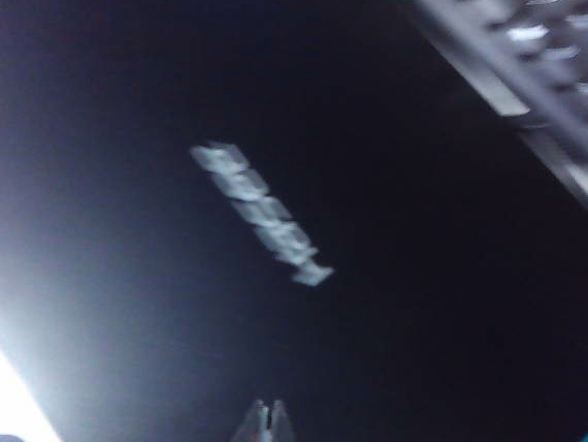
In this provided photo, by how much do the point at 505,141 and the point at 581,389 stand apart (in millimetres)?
129

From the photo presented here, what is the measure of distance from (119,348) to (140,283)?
3.8cm

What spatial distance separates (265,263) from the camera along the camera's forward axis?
0.836ft

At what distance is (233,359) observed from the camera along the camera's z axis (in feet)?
0.827

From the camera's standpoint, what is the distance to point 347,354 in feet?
0.806

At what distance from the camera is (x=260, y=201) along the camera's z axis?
0.842ft

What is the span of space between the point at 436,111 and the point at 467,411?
15.5 cm

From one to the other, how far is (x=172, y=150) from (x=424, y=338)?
171 millimetres

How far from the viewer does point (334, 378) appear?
0.807 feet

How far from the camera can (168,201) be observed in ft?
0.863

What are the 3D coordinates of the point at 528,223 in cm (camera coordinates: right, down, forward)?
(12.0, 0.1, 23.6)

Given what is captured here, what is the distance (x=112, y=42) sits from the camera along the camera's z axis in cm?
27.5

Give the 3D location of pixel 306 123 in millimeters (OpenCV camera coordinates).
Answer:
(7, -53, 255)

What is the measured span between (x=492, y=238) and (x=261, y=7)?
176mm

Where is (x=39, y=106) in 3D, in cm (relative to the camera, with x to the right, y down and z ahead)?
(-14.7, -6.6, 27.8)

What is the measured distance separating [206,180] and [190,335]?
8.5 centimetres

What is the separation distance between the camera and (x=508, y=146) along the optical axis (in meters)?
0.240

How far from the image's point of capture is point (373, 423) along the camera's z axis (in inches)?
9.51
